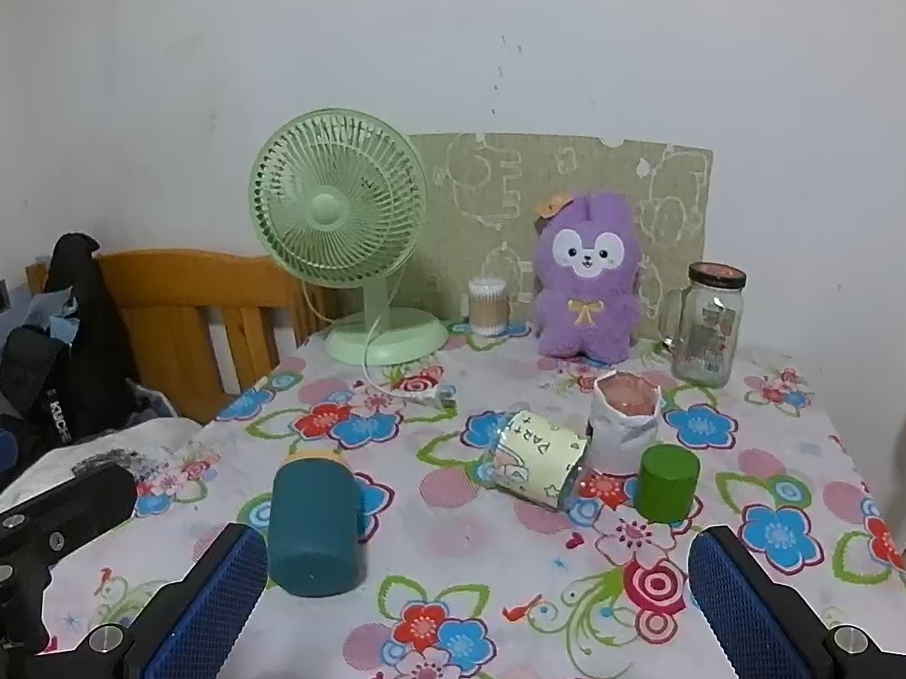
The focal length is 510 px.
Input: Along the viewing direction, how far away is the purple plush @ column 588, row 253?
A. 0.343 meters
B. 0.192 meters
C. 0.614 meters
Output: C
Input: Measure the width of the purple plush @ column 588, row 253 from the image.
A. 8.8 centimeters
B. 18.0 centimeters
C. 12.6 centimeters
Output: C
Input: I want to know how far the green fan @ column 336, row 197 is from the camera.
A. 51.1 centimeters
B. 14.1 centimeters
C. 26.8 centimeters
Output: A
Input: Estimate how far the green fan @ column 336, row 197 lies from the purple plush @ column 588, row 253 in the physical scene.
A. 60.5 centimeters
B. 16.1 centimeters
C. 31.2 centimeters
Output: C
